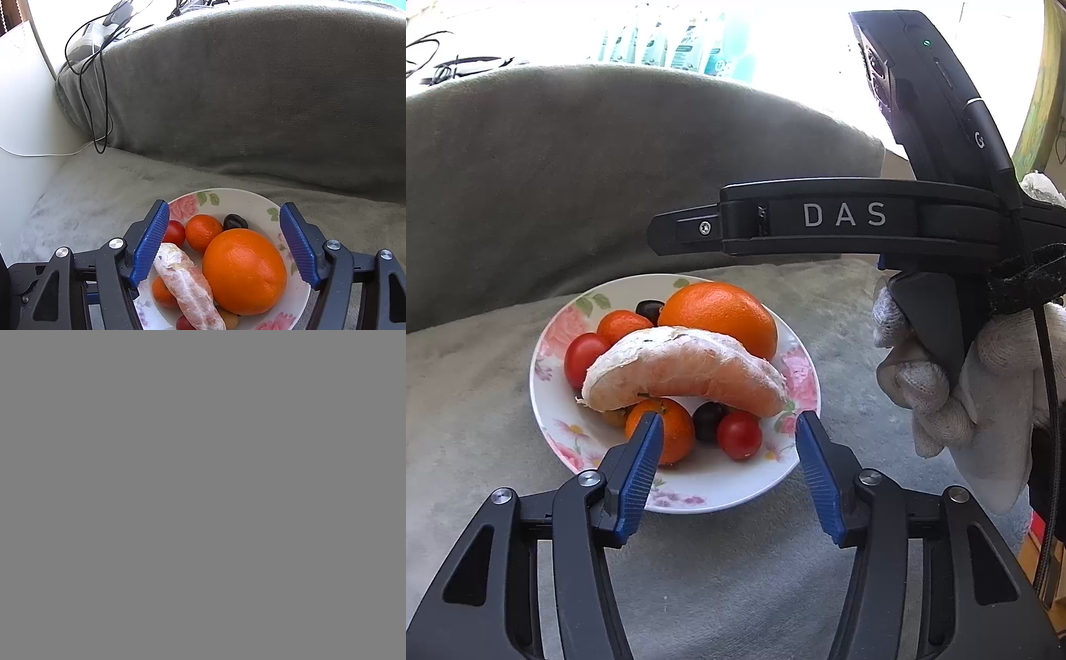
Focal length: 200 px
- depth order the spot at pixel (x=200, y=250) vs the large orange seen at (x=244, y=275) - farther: spot at pixel (x=200, y=250)
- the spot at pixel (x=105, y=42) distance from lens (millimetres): 239
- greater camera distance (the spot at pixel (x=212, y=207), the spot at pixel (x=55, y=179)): spot at pixel (x=55, y=179)
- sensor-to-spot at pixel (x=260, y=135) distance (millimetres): 215
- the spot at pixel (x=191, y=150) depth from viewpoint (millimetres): 301
